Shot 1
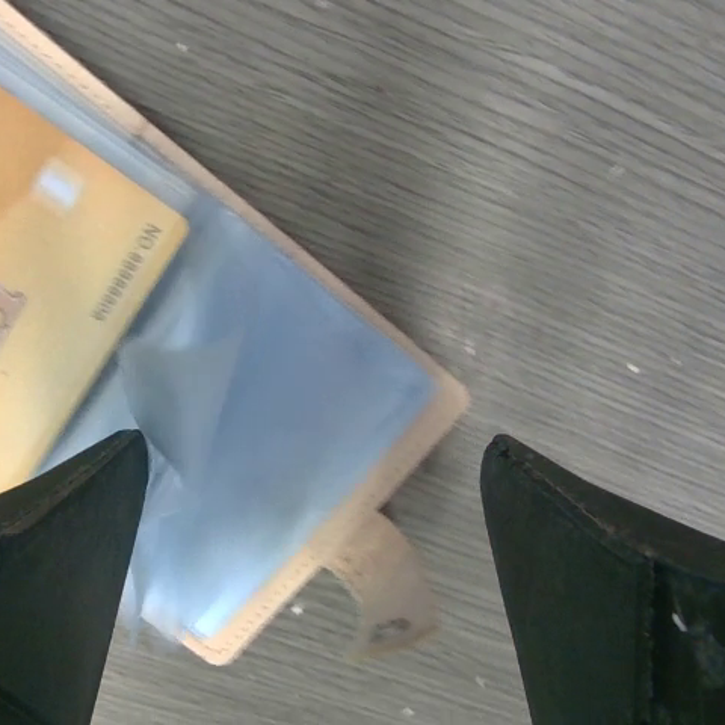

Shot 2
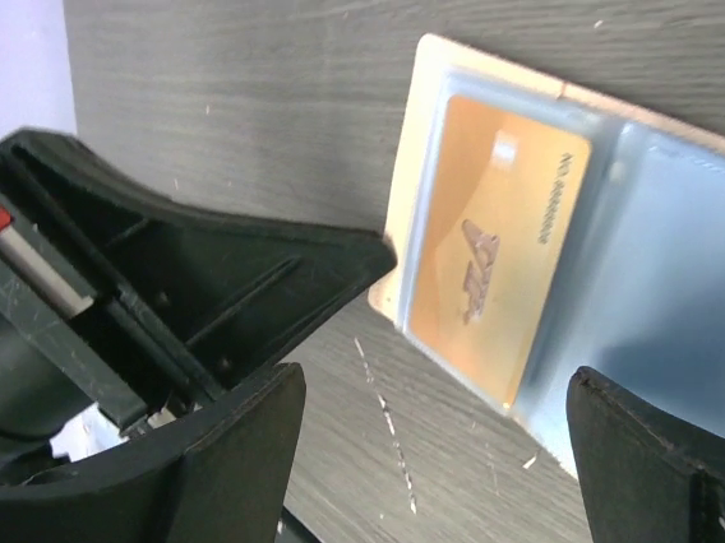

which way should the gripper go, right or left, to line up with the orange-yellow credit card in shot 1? left
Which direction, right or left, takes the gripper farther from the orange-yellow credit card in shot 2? left
